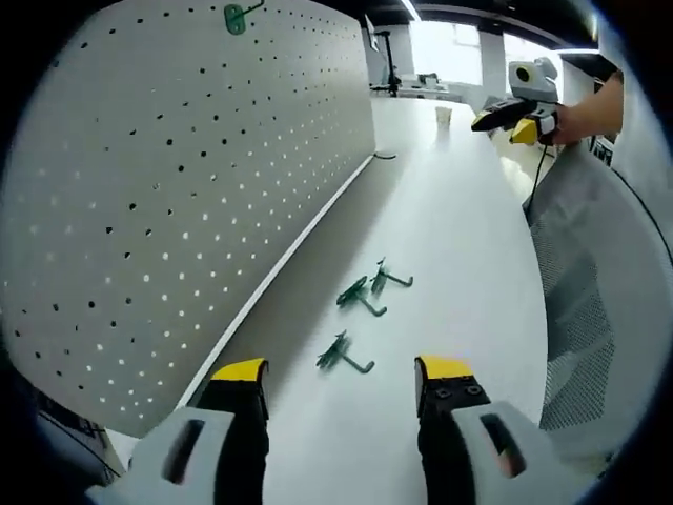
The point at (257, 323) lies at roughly 23.7 cm from the camera.
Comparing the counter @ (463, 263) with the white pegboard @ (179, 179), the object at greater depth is the counter.
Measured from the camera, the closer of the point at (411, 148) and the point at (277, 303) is the point at (277, 303).
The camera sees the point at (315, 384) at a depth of 18.2 cm.
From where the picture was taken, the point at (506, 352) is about 16.2 cm away.
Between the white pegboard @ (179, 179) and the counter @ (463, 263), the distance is 31.7 cm.
